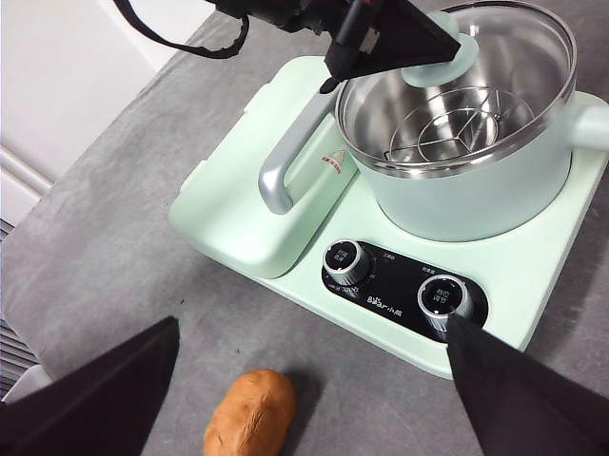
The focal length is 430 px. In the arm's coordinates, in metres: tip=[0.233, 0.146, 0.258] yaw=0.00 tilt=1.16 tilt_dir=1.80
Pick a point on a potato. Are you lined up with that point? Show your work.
Potato: pixel (250, 422)
Spot straight below the gripper: below the image
Error right in the image ≈ -0.143 m
Error up in the image ≈ 0.045 m
Image right, in the arm's axes = (cos(yaw), sin(yaw)) = (cos(0.00), sin(0.00)) = (1.000, 0.000)
Image up, in the arm's axes = (-sin(yaw), cos(yaw)) = (0.000, 1.000)
Move = error right * image right + error up * image up = -0.143 * (1.000, 0.000) + 0.045 * (0.000, 1.000) = (-0.143, 0.045) m
New position = tip + move = (0.233, 0.146) + (-0.143, 0.045) = (0.090, 0.191) m
Length of the move = sqrt((-0.143)^2 + 0.045^2) = 0.150 m
Lined up (within 0.02 m)? 0.150 >= 0.02, so no
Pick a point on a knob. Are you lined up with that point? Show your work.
Knob: pixel (345, 258)
Spot straight below the gripper: below the image
Error right in the image ≈ -0.047 m
Error up in the image ≈ 0.144 m
Image right, in the arm's axes = (cos(yaw), sin(yaw)) = (cos(0.00), sin(0.00)) = (1.000, 0.000)
Image up, in the arm's axes = (-sin(yaw), cos(yaw)) = (0.000, 1.000)
Move = error right * image right + error up * image up = -0.047 * (1.000, 0.000) + 0.144 * (0.000, 1.000) = (-0.047, 0.144) m
New position = tip + move = (0.233, 0.146) + (-0.047, 0.144) = (0.186, 0.290) m
Length of the move = sqrt((-0.047)^2 + 0.144^2) = 0.151 m
Lined up (within 0.02 m)? 0.151 >= 0.02, so no
